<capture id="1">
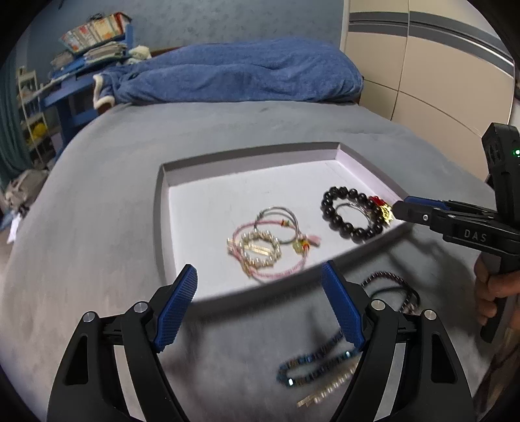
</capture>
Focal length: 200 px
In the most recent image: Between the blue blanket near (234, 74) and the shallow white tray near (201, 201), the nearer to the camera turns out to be the shallow white tray.
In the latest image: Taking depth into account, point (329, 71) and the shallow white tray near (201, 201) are 0.977 m apart.
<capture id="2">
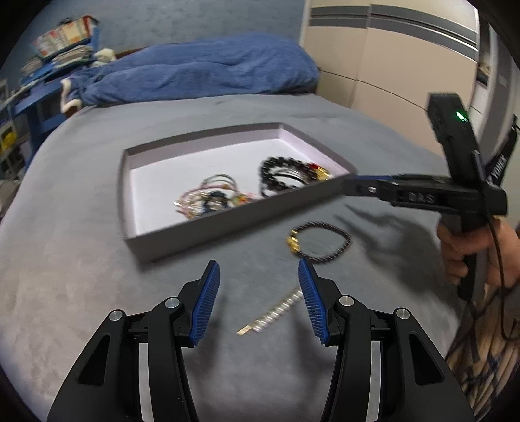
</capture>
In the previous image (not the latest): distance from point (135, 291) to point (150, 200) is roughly 0.130 m
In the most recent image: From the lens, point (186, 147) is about 0.292 m away.
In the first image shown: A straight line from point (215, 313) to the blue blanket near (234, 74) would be 0.954 m long.
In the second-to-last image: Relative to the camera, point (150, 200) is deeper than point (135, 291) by 0.091 m.
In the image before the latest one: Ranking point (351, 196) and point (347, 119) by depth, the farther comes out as point (347, 119).
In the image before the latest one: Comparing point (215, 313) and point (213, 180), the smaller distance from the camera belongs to point (215, 313).
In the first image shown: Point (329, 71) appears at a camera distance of 0.771 m.
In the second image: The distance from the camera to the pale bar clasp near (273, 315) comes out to 0.134 m.
